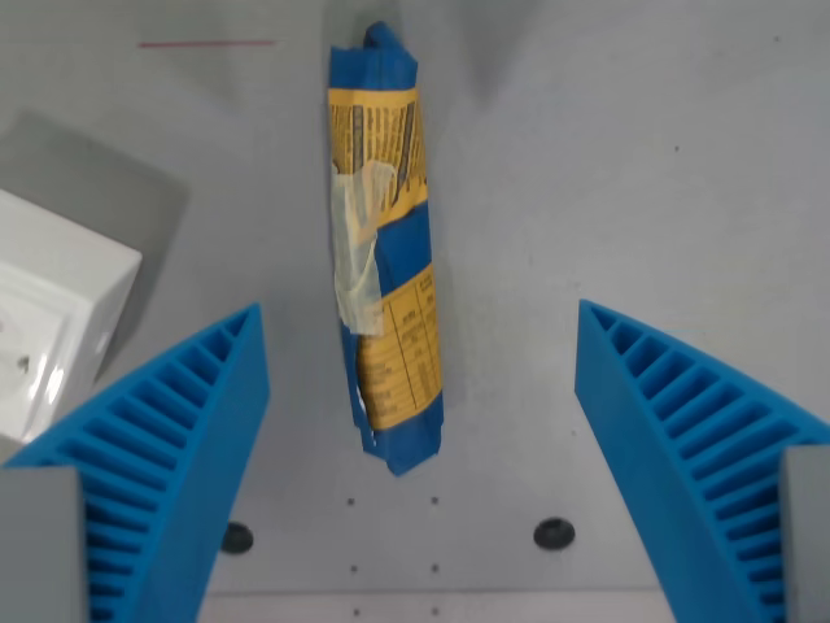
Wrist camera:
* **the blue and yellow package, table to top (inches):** 1.4
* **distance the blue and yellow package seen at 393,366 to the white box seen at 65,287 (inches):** 4.3
